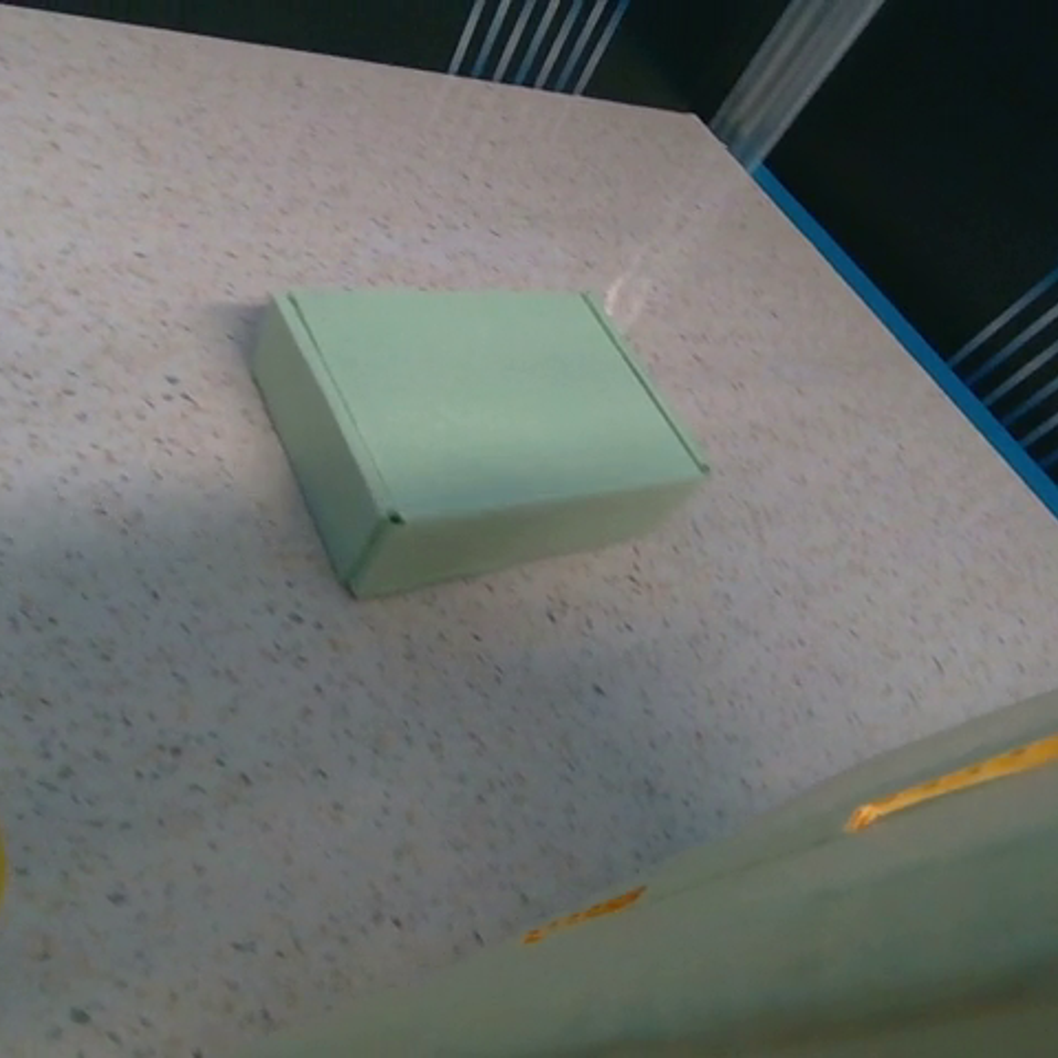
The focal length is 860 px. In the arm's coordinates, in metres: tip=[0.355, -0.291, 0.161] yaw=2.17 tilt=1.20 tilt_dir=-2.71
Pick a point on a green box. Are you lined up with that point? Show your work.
Green box: pixel (477, 430)
Spot straight below the gripper: (177, 1050)
Error right in the picture ≈ 0.061 m
Error up in the picture ≈ 0.186 m
Picture right, in the arm's axes = (cos(yaw), sin(yaw)) = (cos(2.17), sin(2.17)) = (-0.564, 0.826)
Picture up, in the arm's axes = (-sin(yaw), cos(yaw)) = (-0.826, -0.564)
Move = error right * picture right + error up * picture up = 0.061 * (-0.564, 0.826) + 0.186 * (-0.826, -0.564) = (-0.188, -0.055) m
Goal = tip + move = (0.355, -0.291) + (-0.188, -0.055) = (0.167, -0.346) m
Length of the move = sqrt((-0.188)^2 + (-0.055)^2) = 0.196 m
Lined up (within 0.02 m)? 0.196 >= 0.02, so no
